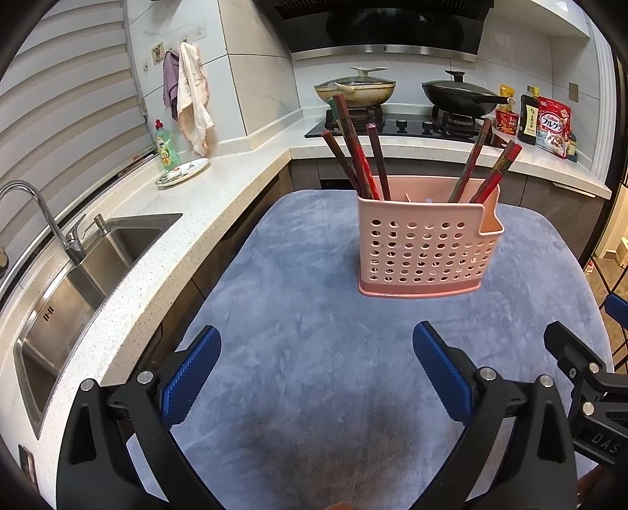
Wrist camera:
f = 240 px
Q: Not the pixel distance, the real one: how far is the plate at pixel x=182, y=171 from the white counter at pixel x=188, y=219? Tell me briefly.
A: Best guess: 0.392 metres.
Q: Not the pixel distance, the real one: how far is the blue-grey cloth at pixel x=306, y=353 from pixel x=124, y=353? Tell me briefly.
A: Best guess: 0.250 metres.
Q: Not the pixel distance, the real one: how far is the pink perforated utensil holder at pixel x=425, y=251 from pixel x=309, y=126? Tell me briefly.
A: Best guess: 0.872 metres.
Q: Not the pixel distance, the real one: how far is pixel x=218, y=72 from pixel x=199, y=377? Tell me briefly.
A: Best guess: 0.837 metres.
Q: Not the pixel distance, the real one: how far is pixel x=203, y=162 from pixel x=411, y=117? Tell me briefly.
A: Best guess: 0.870 metres.
